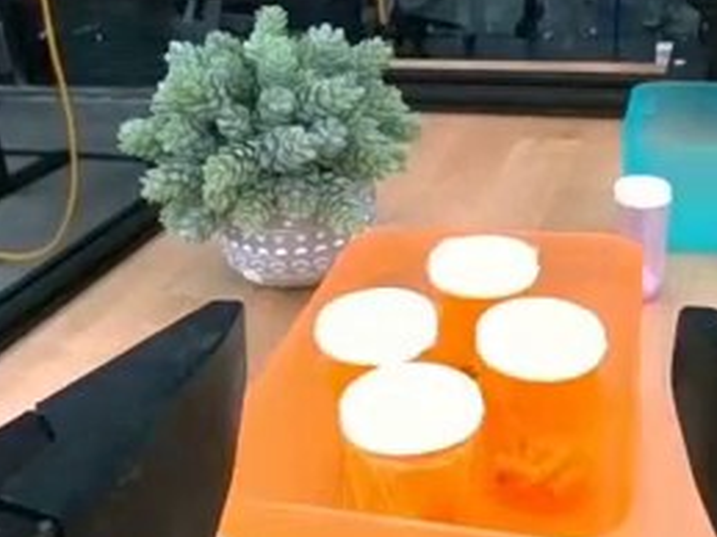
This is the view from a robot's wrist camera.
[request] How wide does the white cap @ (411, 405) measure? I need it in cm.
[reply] That'd be about 4.6 centimetres.
